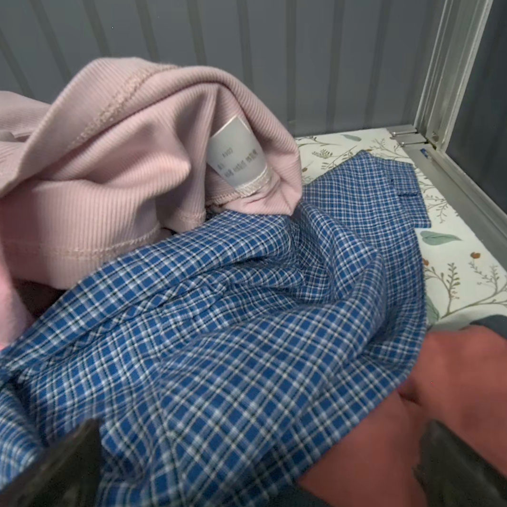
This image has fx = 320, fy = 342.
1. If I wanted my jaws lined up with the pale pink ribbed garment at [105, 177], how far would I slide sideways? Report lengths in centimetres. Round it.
left 7 centimetres
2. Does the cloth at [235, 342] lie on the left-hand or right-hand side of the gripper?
left
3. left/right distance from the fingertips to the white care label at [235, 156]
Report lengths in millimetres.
left 13 millimetres
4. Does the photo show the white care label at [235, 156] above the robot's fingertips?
yes
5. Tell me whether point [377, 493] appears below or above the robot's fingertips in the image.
below
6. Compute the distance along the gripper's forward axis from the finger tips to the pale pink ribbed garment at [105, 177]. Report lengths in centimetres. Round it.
8 centimetres
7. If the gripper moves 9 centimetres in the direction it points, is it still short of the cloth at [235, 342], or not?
no
